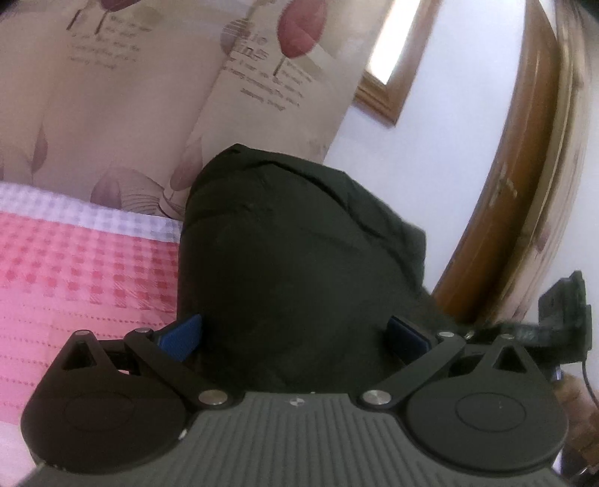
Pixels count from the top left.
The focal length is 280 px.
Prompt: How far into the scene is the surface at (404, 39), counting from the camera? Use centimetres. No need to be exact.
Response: About 45 centimetres

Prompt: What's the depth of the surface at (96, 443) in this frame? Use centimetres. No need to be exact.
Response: About 4 centimetres

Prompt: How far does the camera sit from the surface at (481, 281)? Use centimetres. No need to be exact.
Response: About 102 centimetres

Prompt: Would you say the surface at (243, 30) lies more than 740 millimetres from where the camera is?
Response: No

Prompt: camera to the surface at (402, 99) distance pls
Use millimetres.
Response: About 514 millimetres

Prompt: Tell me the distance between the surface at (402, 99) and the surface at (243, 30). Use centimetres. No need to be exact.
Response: About 37 centimetres

